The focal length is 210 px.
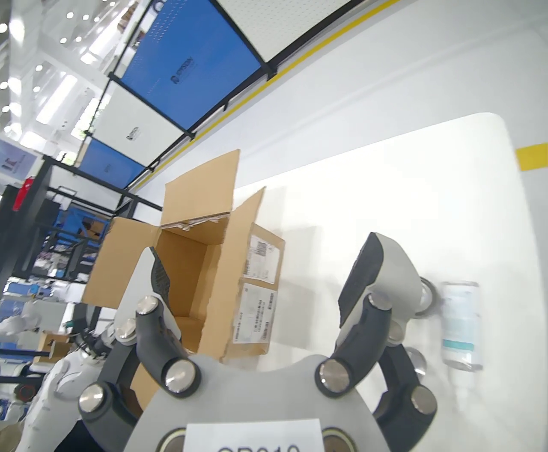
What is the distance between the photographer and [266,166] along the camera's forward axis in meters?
1.65

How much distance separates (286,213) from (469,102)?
1.07 m

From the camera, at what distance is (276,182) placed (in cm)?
55.3

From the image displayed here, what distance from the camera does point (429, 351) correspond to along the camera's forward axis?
0.802ft

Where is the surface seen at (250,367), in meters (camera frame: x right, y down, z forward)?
(-0.030, 0.285, 0.408)

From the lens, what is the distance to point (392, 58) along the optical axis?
1189 mm

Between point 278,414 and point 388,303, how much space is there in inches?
2.03

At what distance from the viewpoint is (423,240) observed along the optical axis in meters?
0.29

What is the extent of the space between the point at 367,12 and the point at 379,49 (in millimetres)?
542

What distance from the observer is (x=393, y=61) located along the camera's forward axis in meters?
1.18

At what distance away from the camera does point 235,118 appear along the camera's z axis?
236.7 centimetres

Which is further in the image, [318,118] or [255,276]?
[318,118]

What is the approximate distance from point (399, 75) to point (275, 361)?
1.53 meters

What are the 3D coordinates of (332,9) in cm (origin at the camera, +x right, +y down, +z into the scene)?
(55.1, -176.4, 155.0)

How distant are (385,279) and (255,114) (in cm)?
230.2

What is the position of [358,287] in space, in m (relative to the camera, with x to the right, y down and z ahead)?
(0.039, 0.027, 0.086)

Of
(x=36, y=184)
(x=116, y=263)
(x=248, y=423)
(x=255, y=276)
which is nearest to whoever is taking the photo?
(x=248, y=423)

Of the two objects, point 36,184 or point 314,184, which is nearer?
point 314,184

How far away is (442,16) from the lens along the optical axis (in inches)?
41.03

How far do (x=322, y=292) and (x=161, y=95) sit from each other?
10.284ft

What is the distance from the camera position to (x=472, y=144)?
28.3 centimetres

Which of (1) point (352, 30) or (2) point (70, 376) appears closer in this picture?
(2) point (70, 376)

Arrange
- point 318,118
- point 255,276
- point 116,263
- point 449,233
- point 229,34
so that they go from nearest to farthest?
1. point 449,233
2. point 255,276
3. point 116,263
4. point 318,118
5. point 229,34
